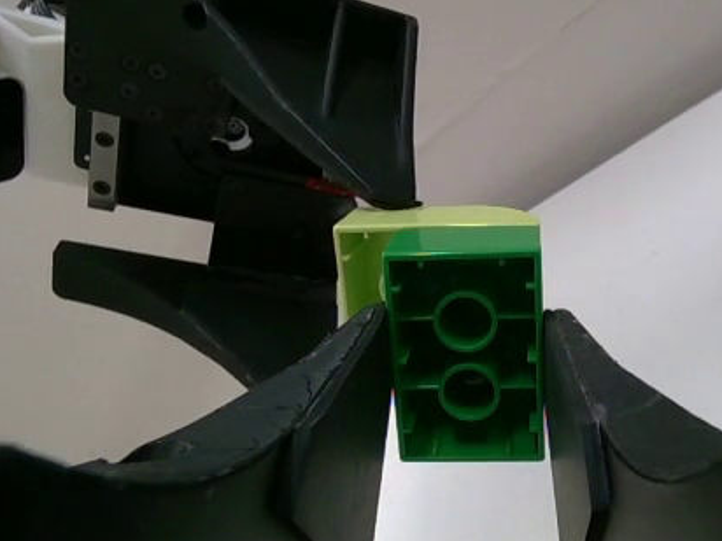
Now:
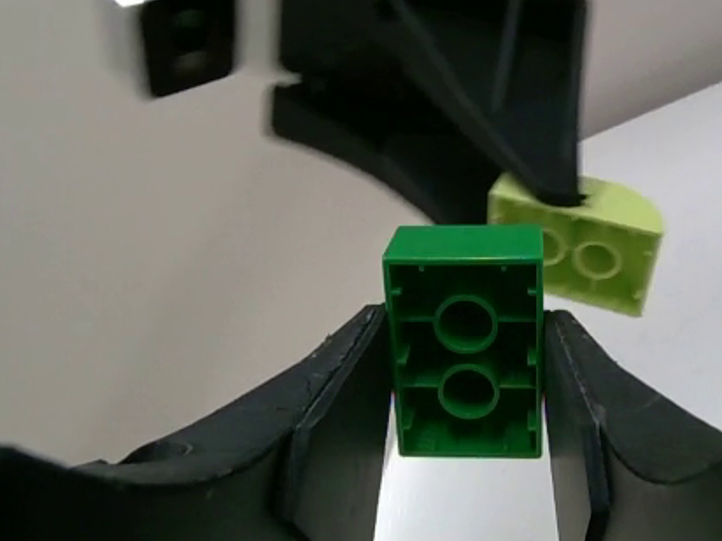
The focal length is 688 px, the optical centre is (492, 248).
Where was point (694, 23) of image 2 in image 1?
[581, 105]
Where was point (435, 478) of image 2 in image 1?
out of view
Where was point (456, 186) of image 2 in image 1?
moved
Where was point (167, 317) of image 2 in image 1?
hidden
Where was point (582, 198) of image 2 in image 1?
moved
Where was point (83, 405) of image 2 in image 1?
out of view
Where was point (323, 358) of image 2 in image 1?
on the gripper
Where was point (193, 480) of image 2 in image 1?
on the gripper
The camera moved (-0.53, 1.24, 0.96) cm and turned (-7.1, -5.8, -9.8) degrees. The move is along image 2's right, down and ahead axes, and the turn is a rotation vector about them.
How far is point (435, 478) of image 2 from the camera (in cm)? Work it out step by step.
Same point in image 1: out of view, so can't triangulate
Depth by eye: about 65.8 cm
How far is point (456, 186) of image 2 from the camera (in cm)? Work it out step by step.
Same point in image 1: it moved, so can't triangulate
Depth by eye: about 23.4 cm
